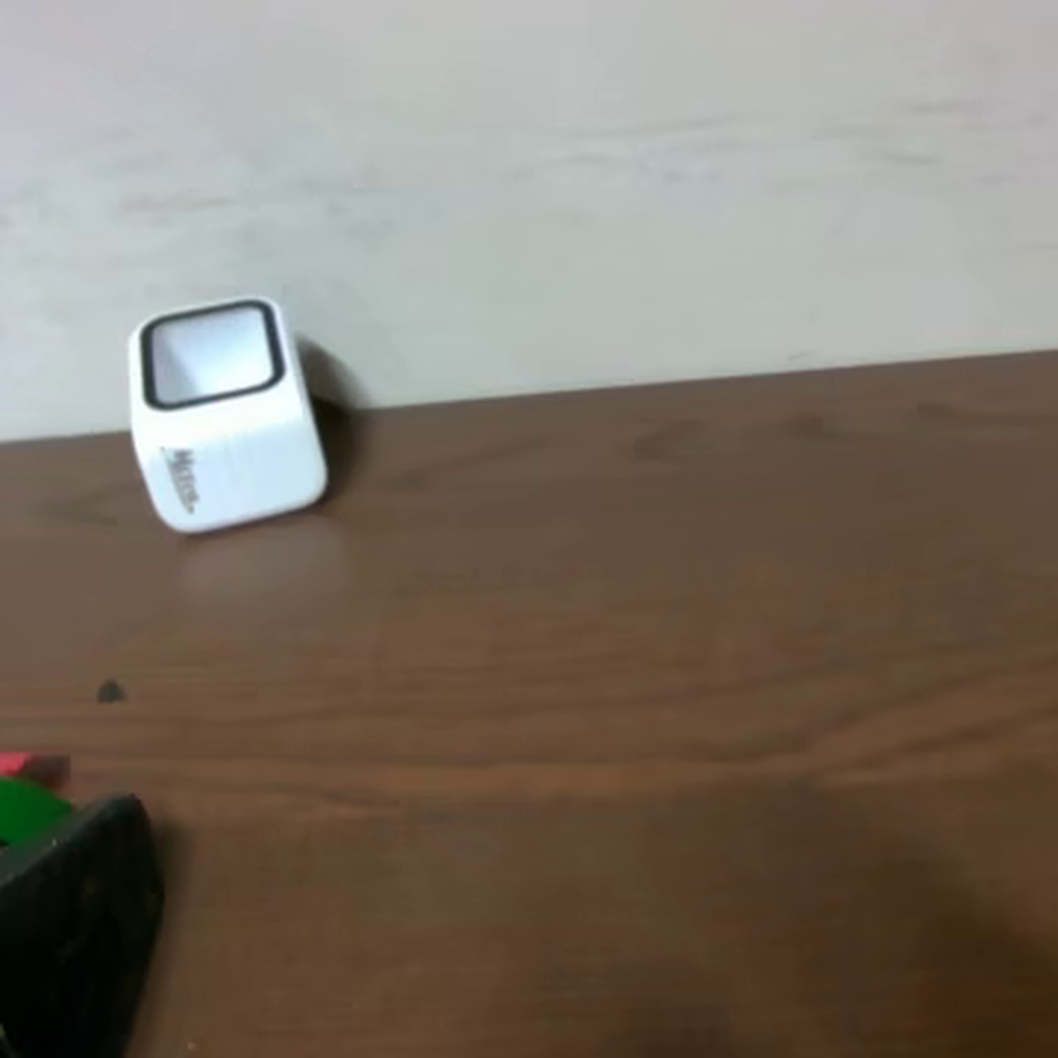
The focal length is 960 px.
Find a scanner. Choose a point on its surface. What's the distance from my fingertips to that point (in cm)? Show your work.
Where the fingertips would meet: at (624, 875), depth ≈ 9.5 cm
Scanner: at (227, 412), depth ≈ 47.2 cm
Forward = object depth − fingertip depth = 47.2 − 9.5 = 37.7 cm
Right of the fingertips ≈ -19.7 cm
Down from the fingertips ≈ -9.0 cm
Straight-line distance = √(forward² + right² + down²) = √(37.7² + (-19.7)² + (-9.0)²) = 43.5 cm
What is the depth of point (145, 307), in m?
0.580
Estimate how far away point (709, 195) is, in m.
0.544
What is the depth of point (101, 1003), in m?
0.084
